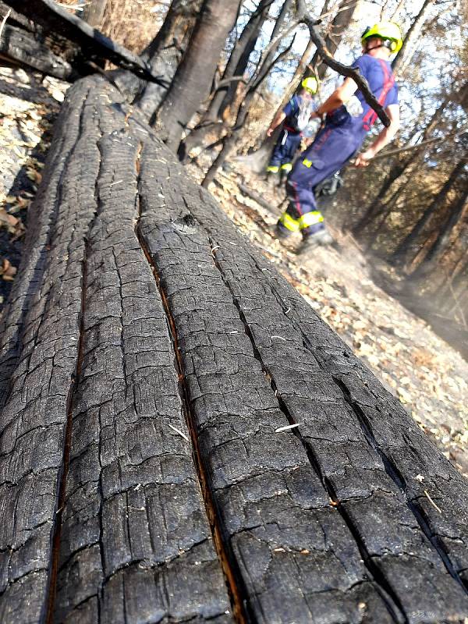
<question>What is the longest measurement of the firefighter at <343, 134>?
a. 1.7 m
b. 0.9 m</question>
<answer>a</answer>
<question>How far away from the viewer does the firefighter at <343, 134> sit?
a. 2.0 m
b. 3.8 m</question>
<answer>b</answer>
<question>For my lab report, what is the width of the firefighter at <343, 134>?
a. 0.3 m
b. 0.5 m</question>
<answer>b</answer>
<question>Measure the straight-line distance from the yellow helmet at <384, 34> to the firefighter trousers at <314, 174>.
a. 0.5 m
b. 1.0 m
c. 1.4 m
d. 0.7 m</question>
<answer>b</answer>
